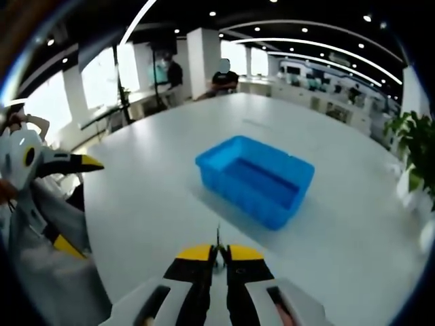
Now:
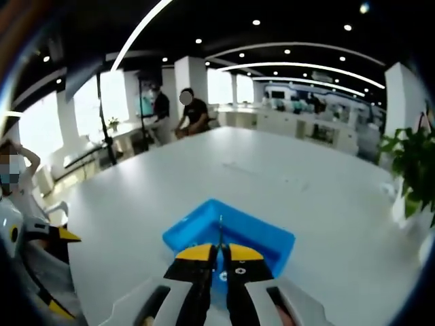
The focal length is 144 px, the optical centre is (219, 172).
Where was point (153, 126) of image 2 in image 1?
[166, 94]
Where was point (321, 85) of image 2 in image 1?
[338, 67]
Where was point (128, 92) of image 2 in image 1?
[138, 64]
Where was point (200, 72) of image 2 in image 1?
[214, 43]
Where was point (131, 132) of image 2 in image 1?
[144, 99]
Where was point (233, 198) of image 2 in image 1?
hidden
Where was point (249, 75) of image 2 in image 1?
[264, 48]
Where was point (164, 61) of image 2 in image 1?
[176, 32]
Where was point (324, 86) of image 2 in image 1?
[341, 69]
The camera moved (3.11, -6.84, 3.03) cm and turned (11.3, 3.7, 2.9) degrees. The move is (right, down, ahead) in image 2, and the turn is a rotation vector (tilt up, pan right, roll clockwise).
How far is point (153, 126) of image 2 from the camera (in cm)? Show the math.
Same point in image 1: (166, 94)
Lens distortion: too large to triangulate
Depth by eye ≈ 196.3 cm
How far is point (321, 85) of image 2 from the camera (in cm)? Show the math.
Same point in image 1: (338, 67)
Lens distortion: too large to triangulate
Depth by eye ≈ 324.5 cm
